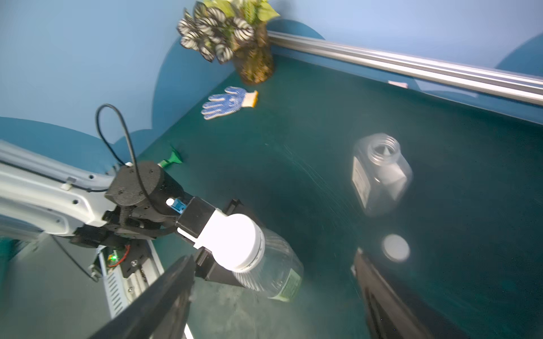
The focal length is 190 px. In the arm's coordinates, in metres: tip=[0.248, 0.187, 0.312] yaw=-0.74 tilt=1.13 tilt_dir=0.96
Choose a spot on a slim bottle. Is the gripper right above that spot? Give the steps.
Slim bottle: at (279, 275)
Going straight down, the gripper lands at: (320, 300)
Gap right in the image ≈ -0.025 m
Gap up in the image ≈ 0.010 m
Image right, in the arm's axes = (cos(yaw), sin(yaw)) = (cos(-0.74), sin(-0.74)) = (0.738, -0.674)
Image up, in the arm's axes = (-sin(yaw), cos(yaw)) = (0.674, 0.738)
Move = gap right · image right + gap up · image up = -0.025 · (0.738, -0.674) + 0.010 · (0.674, 0.738) = (-0.012, 0.024) m
Goal = tip + move = (0.248, 0.187) + (-0.012, 0.024) = (0.236, 0.211) m
Distance to move = √((-0.012)² + 0.024²) = 0.027 m
Lined up (within 0.02 m)? 0.027 ≥ 0.02, so no
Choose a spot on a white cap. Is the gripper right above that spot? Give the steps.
White cap: at (237, 243)
Going straight down, the gripper lands at: (320, 300)
Gap right in the image ≈ -0.042 m
Gap up in the image ≈ 0.022 m
Image right, in the arm's axes = (cos(yaw), sin(yaw)) = (cos(-0.74), sin(-0.74)) = (0.738, -0.674)
Image up, in the arm's axes = (-sin(yaw), cos(yaw)) = (0.674, 0.738)
Move = gap right · image right + gap up · image up = -0.042 · (0.738, -0.674) + 0.022 · (0.674, 0.738) = (-0.016, 0.045) m
Goal = tip + move = (0.248, 0.187) + (-0.016, 0.045) = (0.232, 0.232) m
Distance to move = √((-0.016)² + 0.045²) = 0.048 m
Lined up (within 0.02 m)? 0.048 ≥ 0.02, so no
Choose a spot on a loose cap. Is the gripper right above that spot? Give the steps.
Loose cap: at (396, 248)
Going straight down, the gripper lands at: (320, 300)
Gap right in the image ≈ 0.138 m
Gap up in the image ≈ 0.068 m
Image right, in the arm's axes = (cos(yaw), sin(yaw)) = (cos(-0.74), sin(-0.74)) = (0.738, -0.674)
Image up, in the arm's axes = (-sin(yaw), cos(yaw)) = (0.674, 0.738)
Move = gap right · image right + gap up · image up = 0.138 · (0.738, -0.674) + 0.068 · (0.674, 0.738) = (0.148, -0.043) m
Goal = tip + move = (0.248, 0.187) + (0.148, -0.043) = (0.396, 0.144) m
Distance to move = √(0.148² + (-0.043)²) = 0.154 m
Lined up (within 0.02 m)? 0.154 ≥ 0.02, so no
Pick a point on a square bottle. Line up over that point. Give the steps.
Square bottle: at (380, 173)
Going straight down, the gripper lands at: (320, 300)
Gap right in the image ≈ 0.111 m
Gap up in the image ≈ 0.132 m
Image right, in the arm's axes = (cos(yaw), sin(yaw)) = (cos(-0.74), sin(-0.74)) = (0.738, -0.674)
Image up, in the arm's axes = (-sin(yaw), cos(yaw)) = (0.674, 0.738)
Move = gap right · image right + gap up · image up = 0.111 · (0.738, -0.674) + 0.132 · (0.674, 0.738) = (0.171, 0.023) m
Goal = tip + move = (0.248, 0.187) + (0.171, 0.023) = (0.419, 0.210) m
Distance to move = √(0.171² + 0.023²) = 0.173 m
Lined up before the move (within 0.02 m)? 0.173 ≥ 0.02, so no
